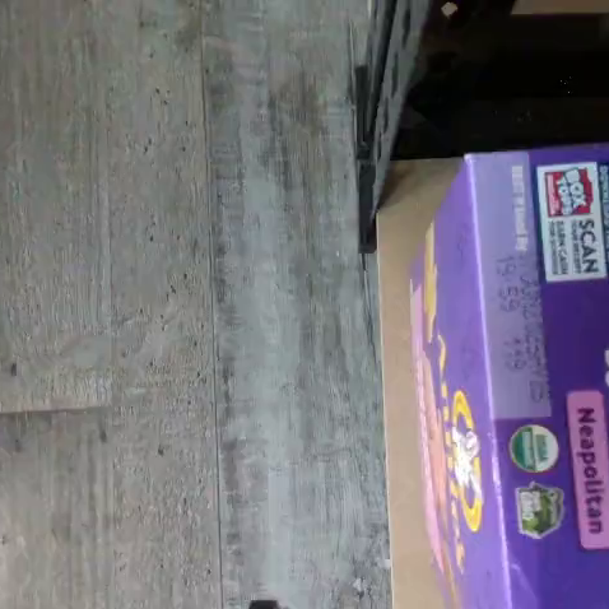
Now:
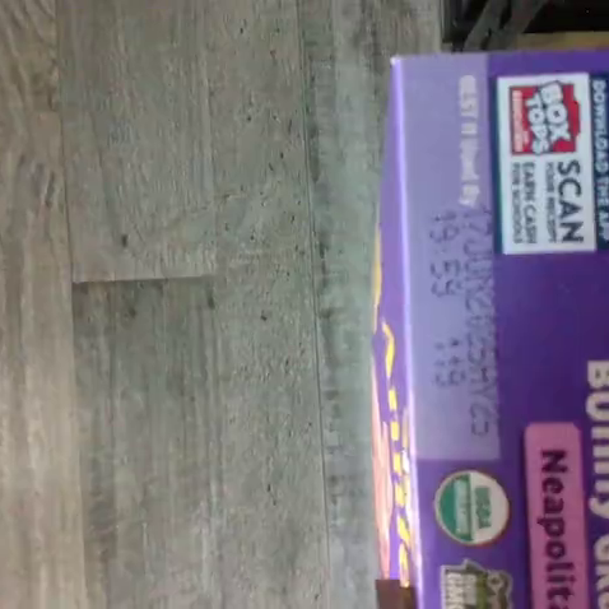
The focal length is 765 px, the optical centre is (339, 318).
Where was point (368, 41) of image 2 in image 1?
[278, 158]
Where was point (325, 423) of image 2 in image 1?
[226, 571]
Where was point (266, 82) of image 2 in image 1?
[170, 201]
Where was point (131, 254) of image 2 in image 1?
[21, 383]
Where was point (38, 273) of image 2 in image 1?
out of view
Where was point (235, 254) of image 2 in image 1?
[131, 382]
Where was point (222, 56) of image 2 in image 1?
[124, 176]
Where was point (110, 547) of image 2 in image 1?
out of view
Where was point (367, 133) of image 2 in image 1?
[276, 252]
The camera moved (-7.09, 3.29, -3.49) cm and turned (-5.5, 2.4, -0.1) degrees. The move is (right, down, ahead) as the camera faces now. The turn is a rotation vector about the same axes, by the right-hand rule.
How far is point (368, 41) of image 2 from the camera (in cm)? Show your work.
Same point in image 1: (278, 158)
Lens distortion: small
Corrected for the turn = (278, 158) rotated by (5.5, -2.4, 0.1) degrees = (244, 79)
Parallax in x = 244 - 368 = -124 px
Pixels from centre = 244 - 339 = -95 px
Depth = (focal length * move right - pixels from centre * move ahead) / parallax = (765 * (-7.09) - (-95) * (-3.49)) / (-124) = (-5423.85 - 331.55) / (-124) = -5755.4 / (-124) = 46.4 cm
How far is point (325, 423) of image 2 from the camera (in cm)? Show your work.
Same point in image 1: (226, 571)
Lens distortion: small
Corrected for the turn = (226, 571) rotated by (5.5, -2.4, 0.1) degrees = (196, 493)
Parallax in x = 196 - 325 = -129 px
Pixels from centre = 196 - 339 = -143 px
Depth = (focal length * move right - pixels from centre * move ahead) / parallax = (765 * (-7.09) - (-143) * (-3.49)) / (-129) = (-5423.85 - 499.07) / (-129) = -5922.92 / (-129) = 45.9 cm
